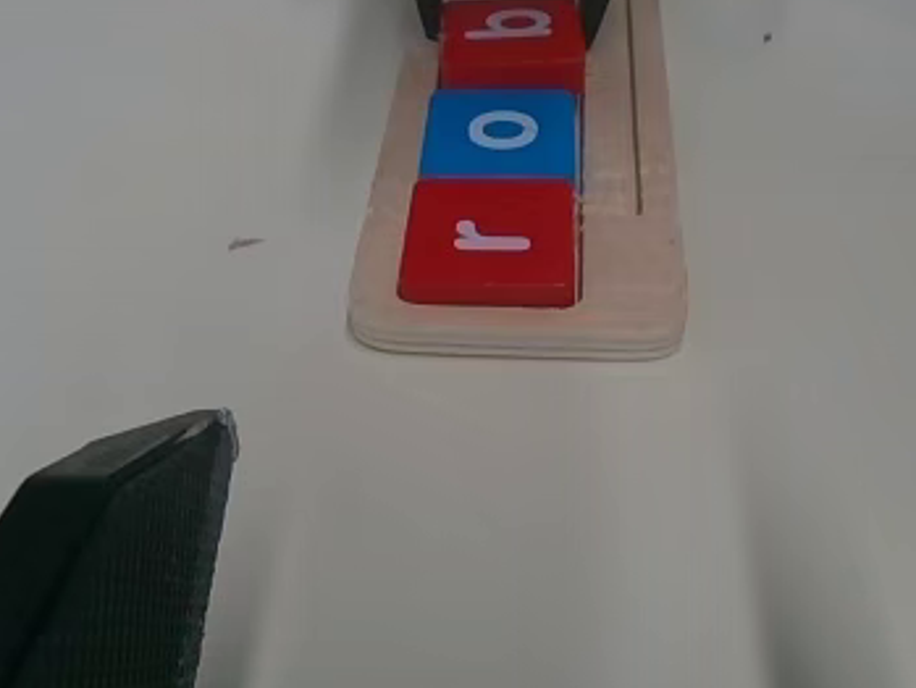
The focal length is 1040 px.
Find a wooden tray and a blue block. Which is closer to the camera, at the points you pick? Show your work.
Wooden tray: pixel (633, 308), depth ≈ 18.6 cm
Blue block: pixel (481, 132), depth ≈ 20.9 cm
Depths: 18.6 < 20.9
Closer to the camera: wooden tray
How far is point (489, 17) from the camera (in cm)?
24.1
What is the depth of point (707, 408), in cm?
17.6
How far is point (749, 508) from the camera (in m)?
0.16
